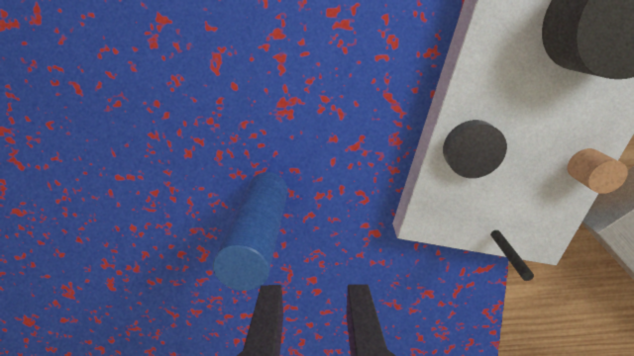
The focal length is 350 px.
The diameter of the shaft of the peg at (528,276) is 0.006 metres.
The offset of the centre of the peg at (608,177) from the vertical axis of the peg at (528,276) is 0.062 metres.
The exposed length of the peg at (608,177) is 0.019 metres.
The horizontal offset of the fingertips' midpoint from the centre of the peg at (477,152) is 0.091 metres.
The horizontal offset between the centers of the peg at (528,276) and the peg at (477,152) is 0.063 metres.
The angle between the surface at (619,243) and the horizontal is 0°.
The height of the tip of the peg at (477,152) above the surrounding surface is 0.009 metres.
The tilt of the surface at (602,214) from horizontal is 90°.
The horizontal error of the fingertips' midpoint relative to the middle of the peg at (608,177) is 0.152 metres.
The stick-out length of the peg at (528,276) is 0.040 metres.
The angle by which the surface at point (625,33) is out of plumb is 90°.
